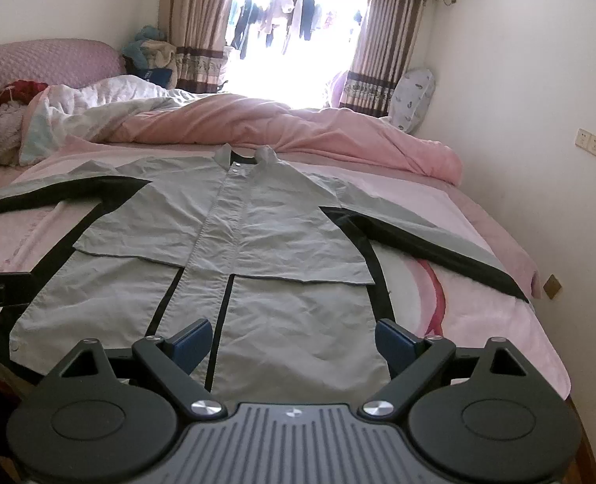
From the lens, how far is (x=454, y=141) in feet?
6.116

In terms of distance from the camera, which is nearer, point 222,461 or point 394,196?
point 222,461

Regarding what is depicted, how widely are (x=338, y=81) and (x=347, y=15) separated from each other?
0.828m

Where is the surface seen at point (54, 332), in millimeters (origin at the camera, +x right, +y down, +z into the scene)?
(-282, 102, 243)

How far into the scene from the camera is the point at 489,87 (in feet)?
4.725

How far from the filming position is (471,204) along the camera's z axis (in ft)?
3.056

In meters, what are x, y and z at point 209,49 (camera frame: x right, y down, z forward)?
(-0.751, -1.690, 2.085)

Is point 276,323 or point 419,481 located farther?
point 276,323

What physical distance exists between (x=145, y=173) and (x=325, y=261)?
474 millimetres

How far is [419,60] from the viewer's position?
89.58 inches

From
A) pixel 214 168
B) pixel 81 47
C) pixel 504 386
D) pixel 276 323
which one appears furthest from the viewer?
pixel 81 47

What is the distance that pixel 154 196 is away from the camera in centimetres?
53.5

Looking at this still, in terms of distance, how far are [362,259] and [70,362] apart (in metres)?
0.450

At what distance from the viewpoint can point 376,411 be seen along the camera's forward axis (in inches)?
2.18

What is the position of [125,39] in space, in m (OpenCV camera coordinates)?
(-1.526, -1.853, 1.834)

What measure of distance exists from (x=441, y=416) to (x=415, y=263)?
49.7 cm

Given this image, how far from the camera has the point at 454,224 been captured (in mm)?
719

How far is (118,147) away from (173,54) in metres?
1.867

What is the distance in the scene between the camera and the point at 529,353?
0.352 metres

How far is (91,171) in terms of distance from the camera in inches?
23.47

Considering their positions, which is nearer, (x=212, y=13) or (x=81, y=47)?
(x=81, y=47)

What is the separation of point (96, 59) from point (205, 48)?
99.0cm

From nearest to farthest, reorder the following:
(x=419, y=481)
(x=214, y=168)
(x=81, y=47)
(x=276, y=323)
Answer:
(x=419, y=481) < (x=276, y=323) < (x=214, y=168) < (x=81, y=47)
